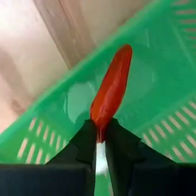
the red pepper-like stick @ (112, 87) depth (from camera) (cm): 10.0
the spot at pixel (74, 48) depth (from camera) (cm): 12.7
the spot at pixel (13, 102) depth (from camera) (cm): 13.7
the spot at pixel (114, 129) depth (from camera) (cm): 9.0
